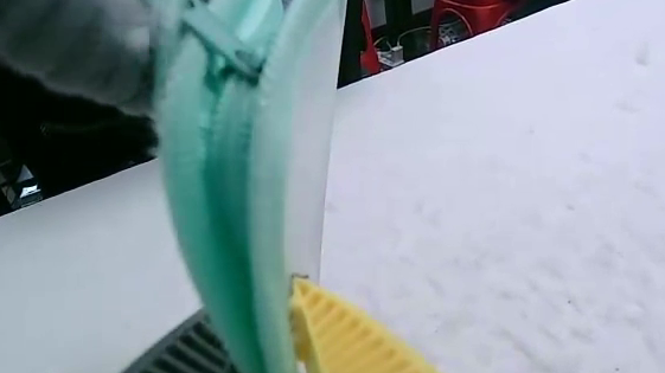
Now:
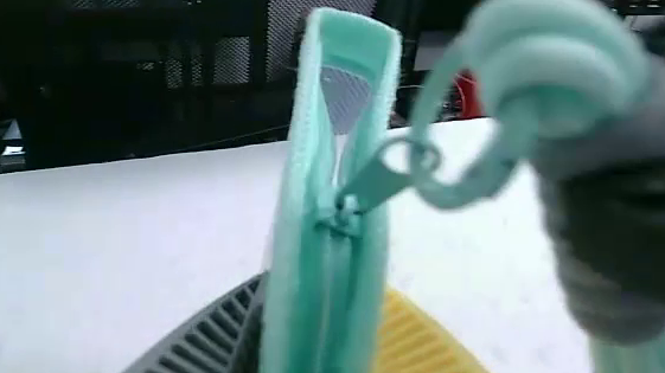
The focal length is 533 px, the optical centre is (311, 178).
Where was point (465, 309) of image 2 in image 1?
[502, 231]
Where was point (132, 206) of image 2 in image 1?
[138, 213]
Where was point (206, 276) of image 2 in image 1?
hidden
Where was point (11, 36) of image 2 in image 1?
out of view
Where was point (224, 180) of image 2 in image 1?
hidden
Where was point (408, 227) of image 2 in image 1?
[425, 162]
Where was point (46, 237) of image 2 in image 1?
[59, 264]
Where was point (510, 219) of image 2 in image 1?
[534, 126]
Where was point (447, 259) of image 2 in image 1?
[473, 184]
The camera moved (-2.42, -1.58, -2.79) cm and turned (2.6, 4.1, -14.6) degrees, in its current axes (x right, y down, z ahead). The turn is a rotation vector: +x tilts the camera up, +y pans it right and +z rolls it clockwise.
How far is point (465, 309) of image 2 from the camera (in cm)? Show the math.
In image 1: (502, 231)
Lens distortion: small
Without the rotation = (502, 231) rotated by (-2.6, -4.1, 14.6) degrees = (440, 295)
Parallax in x = 440 - 465 = -25 px
Pixels from centre = 440 - 311 = 129 px
Depth = (focal length * move right - pixels from centre * move ahead) / parallax = (533 * (-2.42) - 129 * (-2.79)) / (-25) = (-1289.86 - (-359.91)) / (-25) = -929.95 / (-25) = 37.2 cm
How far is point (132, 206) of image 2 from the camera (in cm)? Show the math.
In image 1: (138, 213)
Lens distortion: small
Without the rotation = (138, 213) rotated by (-2.6, -4.1, 14.6) degrees = (88, 187)
Parallax in x = 88 - 132 = -44 px
Pixels from centre = 88 - 311 = -223 px
Depth = (focal length * move right - pixels from centre * move ahead) / parallax = (533 * (-2.42) - (-223) * (-2.79)) / (-44) = (-1289.86 - 622.17) / (-44) = -1912.03 / (-44) = 43.5 cm
